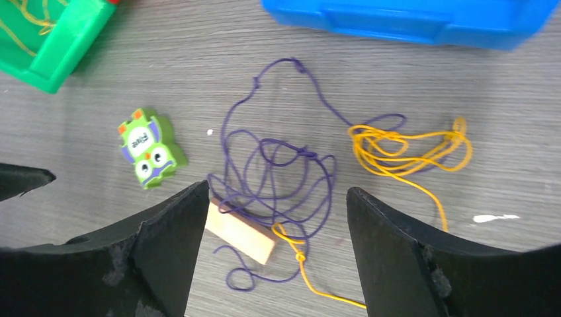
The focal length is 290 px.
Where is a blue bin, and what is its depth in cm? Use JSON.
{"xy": [493, 24], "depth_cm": 14.3}
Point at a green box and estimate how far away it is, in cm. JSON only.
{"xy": [61, 46], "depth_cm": 27.5}
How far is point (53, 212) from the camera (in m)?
0.35
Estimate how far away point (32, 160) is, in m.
0.36
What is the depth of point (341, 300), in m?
0.23
